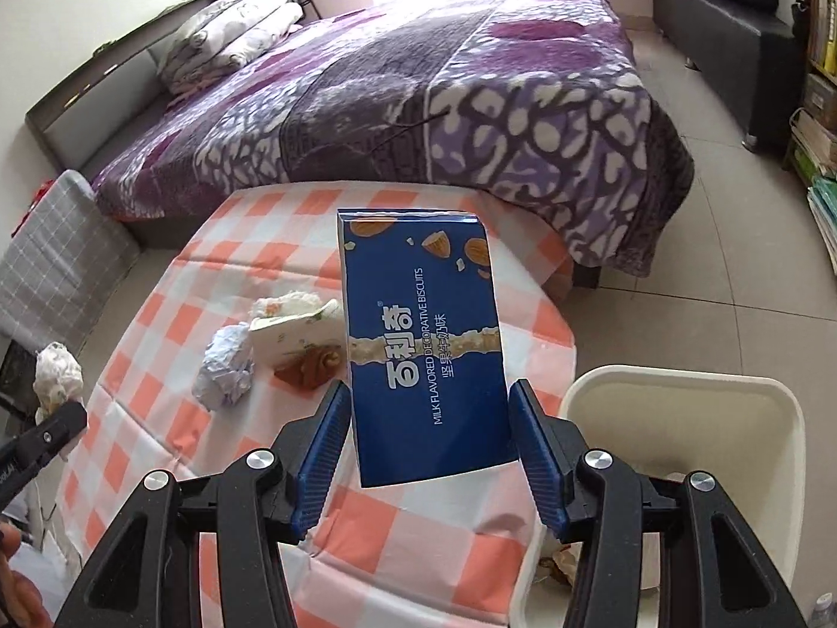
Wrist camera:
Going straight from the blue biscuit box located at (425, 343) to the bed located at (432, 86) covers 43.2 centimetres.
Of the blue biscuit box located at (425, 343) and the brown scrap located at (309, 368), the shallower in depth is the blue biscuit box.
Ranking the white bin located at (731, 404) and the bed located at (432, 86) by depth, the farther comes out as the bed.
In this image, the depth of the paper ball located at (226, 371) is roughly 29.5 centimetres.
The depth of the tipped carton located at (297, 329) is 27.2 centimetres.
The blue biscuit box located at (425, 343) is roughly 5.0 centimetres across.
